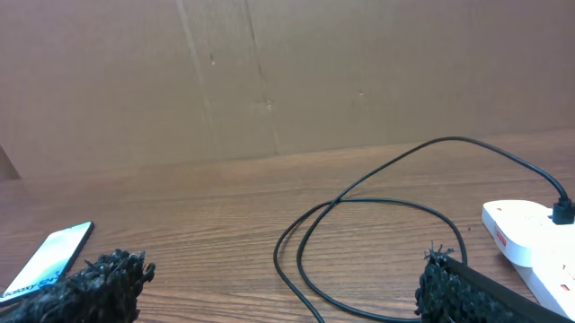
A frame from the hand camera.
Query: If this photo were printed across a two-page spread, which page would the connector be on, right or left?
Result: right
Query: Which way should I slide the picture under the crop box to centre the power strip, right or left?
Result: left
Query: Suppose a hand presses on the camera-view right side of the connector and shoves it sideways; will the connector go toward the gripper or away from the gripper?
Result: toward the gripper
Query: If the power strip were slid straight up to the top edge of the photo, would it still be in the left half?
Result: no
